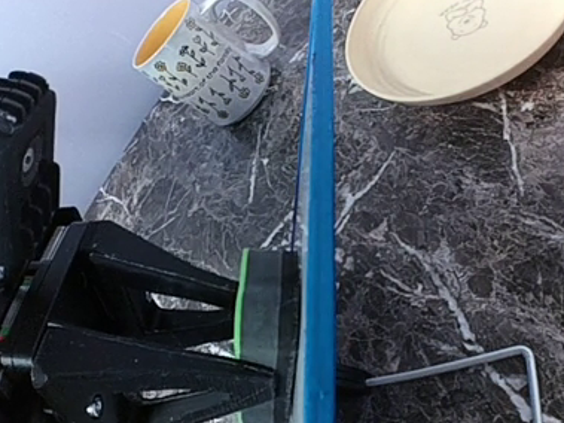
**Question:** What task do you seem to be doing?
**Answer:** You seem to be holding or moving a thin, blue-edged object above a dark marbled tabletop.

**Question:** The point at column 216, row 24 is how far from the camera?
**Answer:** 47.2 cm

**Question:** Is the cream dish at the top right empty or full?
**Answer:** Empty

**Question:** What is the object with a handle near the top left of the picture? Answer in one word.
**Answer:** Mug

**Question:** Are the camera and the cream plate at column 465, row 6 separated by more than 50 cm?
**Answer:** no

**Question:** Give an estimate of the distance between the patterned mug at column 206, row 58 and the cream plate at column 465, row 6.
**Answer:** 23.7 cm

